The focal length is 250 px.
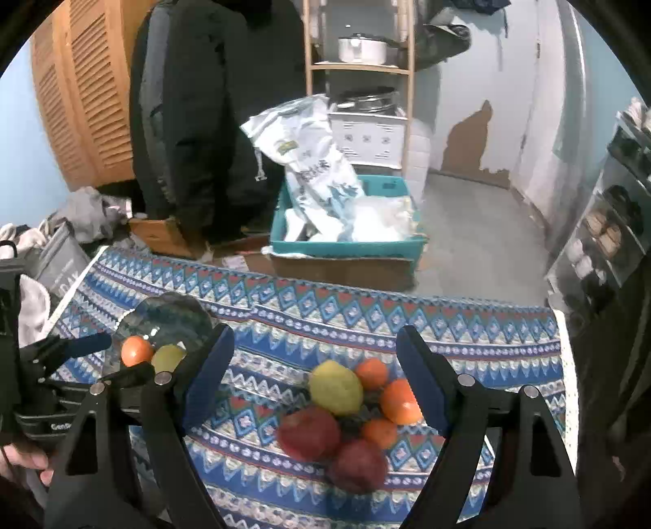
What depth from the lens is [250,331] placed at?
14.17 inches

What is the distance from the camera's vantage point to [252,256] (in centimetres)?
80.6

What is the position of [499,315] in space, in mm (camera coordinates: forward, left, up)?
(345, -323, -91)

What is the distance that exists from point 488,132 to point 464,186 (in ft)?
1.364

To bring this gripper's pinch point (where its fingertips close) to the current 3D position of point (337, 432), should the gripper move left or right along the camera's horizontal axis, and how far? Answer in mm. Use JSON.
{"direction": "right", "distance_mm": 24}

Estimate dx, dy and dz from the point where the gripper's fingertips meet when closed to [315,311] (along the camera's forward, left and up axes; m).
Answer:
(0.266, 0.001, -0.040)

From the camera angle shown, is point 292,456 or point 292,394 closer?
point 292,456

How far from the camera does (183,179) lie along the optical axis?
0.550 m

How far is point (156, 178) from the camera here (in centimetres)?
60.4

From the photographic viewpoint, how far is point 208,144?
1.716 feet

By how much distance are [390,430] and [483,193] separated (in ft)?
5.213

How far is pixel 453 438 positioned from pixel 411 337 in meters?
0.053

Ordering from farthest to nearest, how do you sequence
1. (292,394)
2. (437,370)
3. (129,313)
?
(129,313) → (292,394) → (437,370)

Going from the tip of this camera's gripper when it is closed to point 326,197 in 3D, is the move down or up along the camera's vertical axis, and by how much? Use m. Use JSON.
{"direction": "up", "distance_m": 0.186}

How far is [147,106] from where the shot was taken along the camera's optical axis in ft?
1.450

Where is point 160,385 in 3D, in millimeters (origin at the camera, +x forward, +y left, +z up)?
(66, 53, -42)

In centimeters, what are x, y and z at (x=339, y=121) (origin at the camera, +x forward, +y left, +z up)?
(62.2, -6.8, 39.8)

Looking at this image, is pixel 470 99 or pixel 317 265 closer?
pixel 317 265

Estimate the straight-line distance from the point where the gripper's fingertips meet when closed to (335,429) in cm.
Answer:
19.0

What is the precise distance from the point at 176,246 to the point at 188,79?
69.3cm

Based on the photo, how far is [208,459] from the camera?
227mm

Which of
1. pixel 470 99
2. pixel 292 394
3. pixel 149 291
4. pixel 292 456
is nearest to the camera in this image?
pixel 292 456

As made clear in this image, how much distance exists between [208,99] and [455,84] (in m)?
1.352

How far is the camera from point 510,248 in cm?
98.2

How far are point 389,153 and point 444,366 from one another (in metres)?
0.716

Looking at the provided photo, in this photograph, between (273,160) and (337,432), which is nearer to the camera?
(337,432)

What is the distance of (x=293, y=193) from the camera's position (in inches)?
22.83
